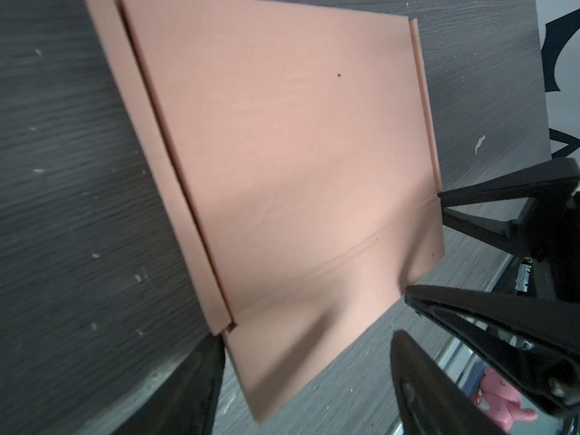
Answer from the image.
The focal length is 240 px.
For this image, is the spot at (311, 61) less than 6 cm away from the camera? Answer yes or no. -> No
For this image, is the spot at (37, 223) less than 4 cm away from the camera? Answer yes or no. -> No
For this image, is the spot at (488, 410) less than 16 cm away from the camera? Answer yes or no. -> No
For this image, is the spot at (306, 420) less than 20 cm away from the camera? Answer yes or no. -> Yes
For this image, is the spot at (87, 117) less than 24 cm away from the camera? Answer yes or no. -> Yes
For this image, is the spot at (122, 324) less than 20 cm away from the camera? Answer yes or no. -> Yes
